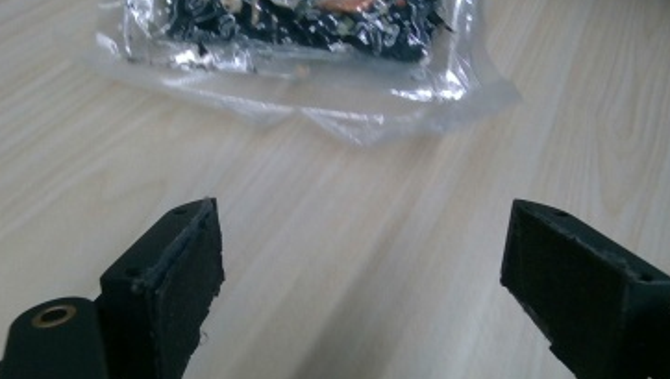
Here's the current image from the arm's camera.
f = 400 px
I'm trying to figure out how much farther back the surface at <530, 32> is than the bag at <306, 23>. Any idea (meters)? 0.040
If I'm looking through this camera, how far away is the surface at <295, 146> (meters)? 0.175
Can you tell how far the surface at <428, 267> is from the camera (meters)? 0.155
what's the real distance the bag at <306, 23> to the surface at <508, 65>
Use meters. 0.113
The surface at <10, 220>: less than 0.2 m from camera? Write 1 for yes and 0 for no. 1
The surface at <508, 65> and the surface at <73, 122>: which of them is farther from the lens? surface at <508, 65>
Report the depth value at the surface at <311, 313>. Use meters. 0.139
